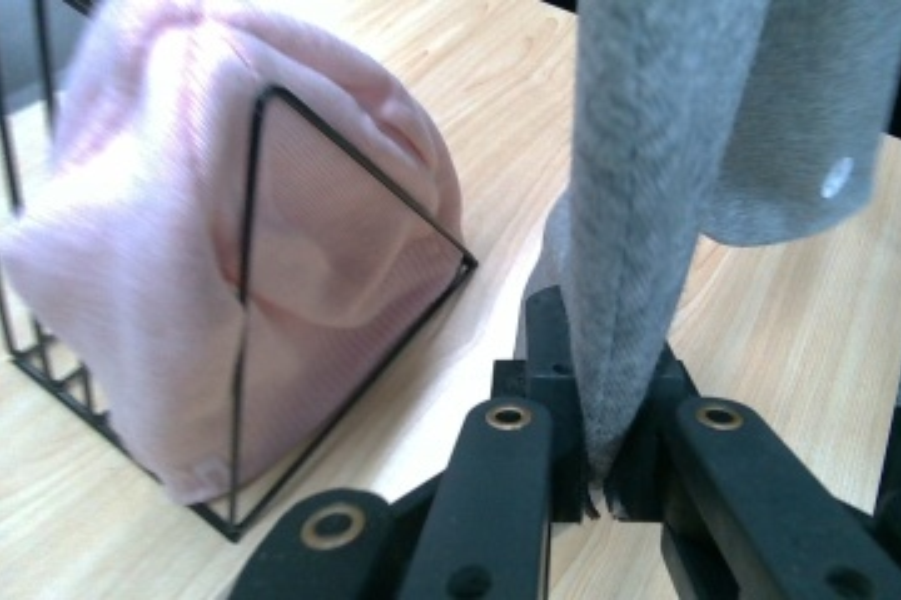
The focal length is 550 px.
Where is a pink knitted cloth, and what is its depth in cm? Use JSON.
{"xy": [118, 251], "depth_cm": 14.2}
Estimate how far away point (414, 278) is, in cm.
30.0
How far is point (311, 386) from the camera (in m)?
0.26
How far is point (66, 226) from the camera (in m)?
0.14
